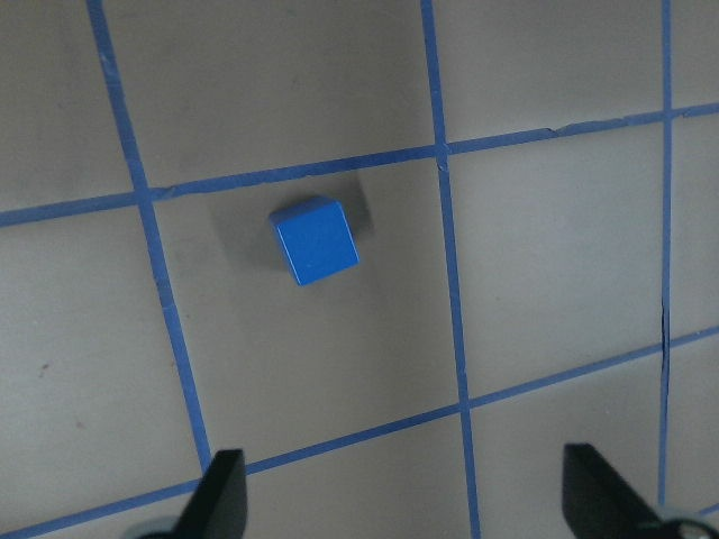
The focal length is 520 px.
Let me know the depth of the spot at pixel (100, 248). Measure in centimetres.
37.6 centimetres
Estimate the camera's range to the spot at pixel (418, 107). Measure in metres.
0.423 metres
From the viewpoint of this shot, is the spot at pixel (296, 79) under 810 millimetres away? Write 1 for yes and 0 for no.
1
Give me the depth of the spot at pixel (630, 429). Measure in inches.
22.4 inches
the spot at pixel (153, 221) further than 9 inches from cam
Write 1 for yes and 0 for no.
1
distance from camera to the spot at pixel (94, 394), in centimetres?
39.6 centimetres
